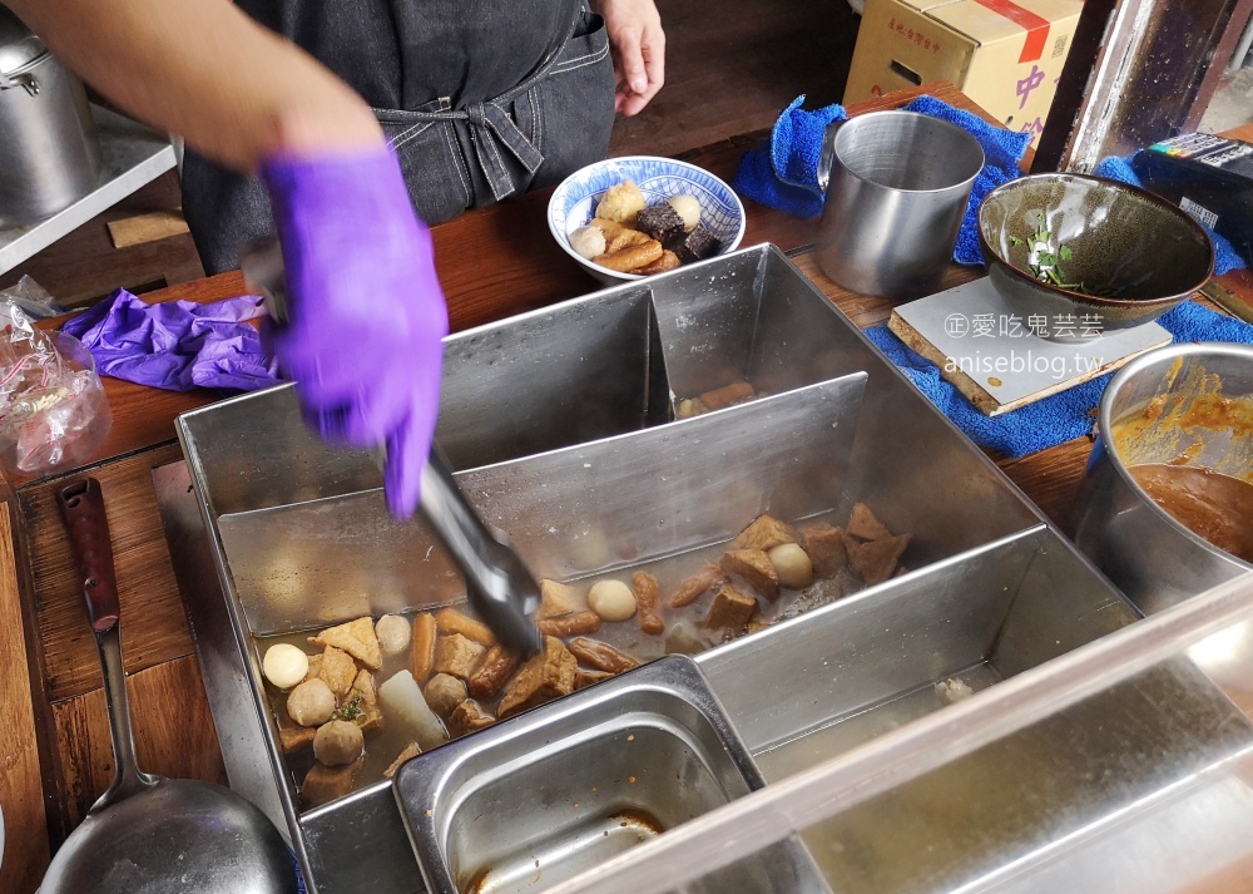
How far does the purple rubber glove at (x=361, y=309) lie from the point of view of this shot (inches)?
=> Approximately 27.1 in.
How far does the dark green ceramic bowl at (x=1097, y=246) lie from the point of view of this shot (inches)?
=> Approximately 38.6 in.
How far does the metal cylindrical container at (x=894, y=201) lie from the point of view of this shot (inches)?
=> Approximately 37.8 in.
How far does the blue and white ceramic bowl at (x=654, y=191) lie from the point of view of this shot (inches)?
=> Approximately 42.5 in.
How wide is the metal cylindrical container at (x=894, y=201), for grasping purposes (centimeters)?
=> Looks like 10.8 cm.
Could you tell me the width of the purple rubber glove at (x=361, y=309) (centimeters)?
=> Just about 8.9 cm.
